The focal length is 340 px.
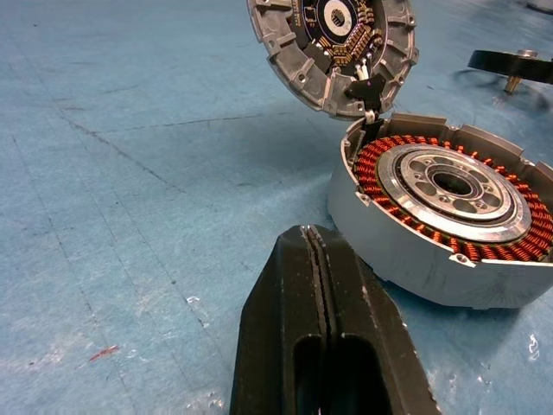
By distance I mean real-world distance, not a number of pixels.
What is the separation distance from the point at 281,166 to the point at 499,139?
0.348 feet

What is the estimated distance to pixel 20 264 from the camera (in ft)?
0.368

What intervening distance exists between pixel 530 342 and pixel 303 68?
0.444ft

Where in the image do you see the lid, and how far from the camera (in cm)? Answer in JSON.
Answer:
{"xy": [333, 44], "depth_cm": 15.6}

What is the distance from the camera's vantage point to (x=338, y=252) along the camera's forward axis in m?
0.081

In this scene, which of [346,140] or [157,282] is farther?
[346,140]

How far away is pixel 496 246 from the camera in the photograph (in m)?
0.119

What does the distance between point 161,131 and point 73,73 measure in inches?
3.22

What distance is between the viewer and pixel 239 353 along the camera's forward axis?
6.0 centimetres

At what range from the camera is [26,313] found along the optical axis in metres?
0.101

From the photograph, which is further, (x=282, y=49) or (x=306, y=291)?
(x=282, y=49)

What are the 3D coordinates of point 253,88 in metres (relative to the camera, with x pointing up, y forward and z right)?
(0.082, 0.233, -0.016)

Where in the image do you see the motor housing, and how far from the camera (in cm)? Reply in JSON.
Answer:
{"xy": [441, 217], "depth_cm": 12.4}

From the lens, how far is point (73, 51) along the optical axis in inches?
9.03

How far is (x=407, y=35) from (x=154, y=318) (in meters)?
0.176

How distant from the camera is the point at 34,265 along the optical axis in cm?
11.3

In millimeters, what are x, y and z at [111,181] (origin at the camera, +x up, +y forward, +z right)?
(12, 147, -71)

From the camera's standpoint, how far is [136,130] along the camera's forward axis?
6.96 inches

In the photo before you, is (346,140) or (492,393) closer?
(492,393)
